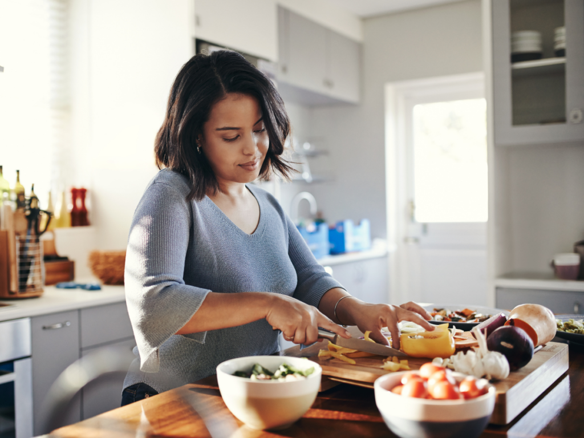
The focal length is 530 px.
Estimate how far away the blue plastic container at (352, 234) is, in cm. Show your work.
Edges: (328, 236), (370, 236)
Real size ≈ 30.0 cm
Apparent size = 370 - 328 = 42 px
Distance = focal length * real size / apparent size = 530 * 30.0 / 42 = 378.6 cm
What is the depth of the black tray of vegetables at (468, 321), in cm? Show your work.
Edges: (425, 308), (510, 312)
Real size ≈ 21.8 cm
Apparent size = sqrt((510 - 425)^2 + (312 - 308)^2) = 85 px
Distance = focal length * real size / apparent size = 530 * 21.8 / 85 = 135.9 cm
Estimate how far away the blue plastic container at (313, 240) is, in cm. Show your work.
Edges: (314, 223), (314, 256)
Real size ≈ 22.6 cm
Apparent size = 256 - 223 = 33 px
Distance = focal length * real size / apparent size = 530 * 22.6 / 33 = 363.0 cm
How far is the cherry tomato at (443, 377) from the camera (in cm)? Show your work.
Edges: (427, 388), (455, 380)
Real size ≈ 3.6 cm
Apparent size = sqrt((455 - 427)^2 + (388 - 380)^2) = 29 px
Distance = focal length * real size / apparent size = 530 * 3.6 / 29 = 65.8 cm
